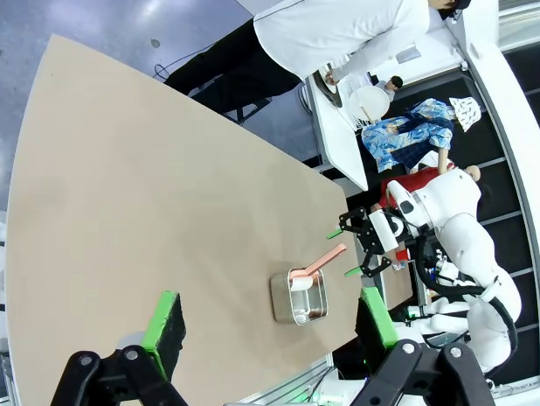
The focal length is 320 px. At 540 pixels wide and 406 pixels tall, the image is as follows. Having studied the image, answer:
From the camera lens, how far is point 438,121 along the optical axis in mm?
1833

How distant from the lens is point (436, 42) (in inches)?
155.83

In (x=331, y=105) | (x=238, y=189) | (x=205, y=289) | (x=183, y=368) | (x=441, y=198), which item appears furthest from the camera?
(x=331, y=105)

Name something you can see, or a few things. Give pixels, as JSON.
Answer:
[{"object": "pan", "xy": [297, 299]}]

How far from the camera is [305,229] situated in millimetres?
903

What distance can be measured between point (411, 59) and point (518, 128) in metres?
1.896

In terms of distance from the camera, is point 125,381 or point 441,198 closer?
point 125,381

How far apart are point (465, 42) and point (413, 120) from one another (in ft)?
9.958

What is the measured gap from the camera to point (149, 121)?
0.506 metres

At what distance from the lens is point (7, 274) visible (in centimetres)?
25.5

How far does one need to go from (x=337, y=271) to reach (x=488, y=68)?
4.666 m

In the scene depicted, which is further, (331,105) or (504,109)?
(504,109)

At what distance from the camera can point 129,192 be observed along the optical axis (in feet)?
1.435

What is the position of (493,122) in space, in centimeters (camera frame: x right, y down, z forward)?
(337.9, -122.5, 386.6)

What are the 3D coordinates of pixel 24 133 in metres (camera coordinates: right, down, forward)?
(-0.309, -0.090, 0.308)

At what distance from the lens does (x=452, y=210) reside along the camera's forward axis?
56.7 cm

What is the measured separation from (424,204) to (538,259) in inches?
180.49

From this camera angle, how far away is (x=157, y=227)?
46.5 cm
